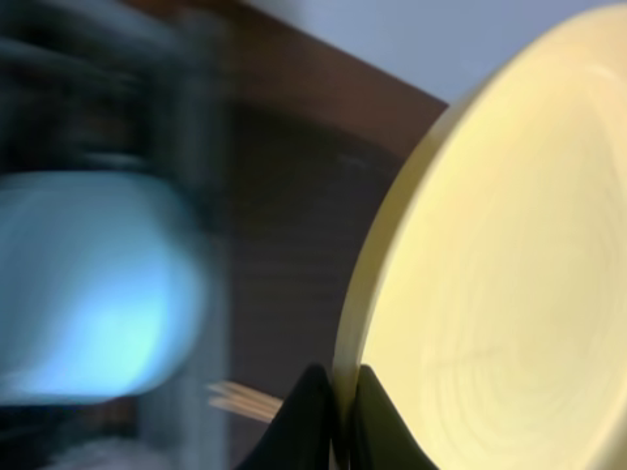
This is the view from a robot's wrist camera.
depth to point (503, 218) ... 11.4 cm
point (115, 357) depth (from camera) ... 22.3 cm
point (256, 273) distance from viewpoint ... 37.9 cm
point (542, 261)/point (617, 435) farther from lens ... point (617, 435)
camera depth of point (418, 128) ... 57.9 cm
distance from camera to point (324, 43) ... 47.9 cm
point (256, 273) / point (503, 218) distance ... 28.7 cm
spatial distance point (418, 128) to point (542, 261) ... 48.6 cm
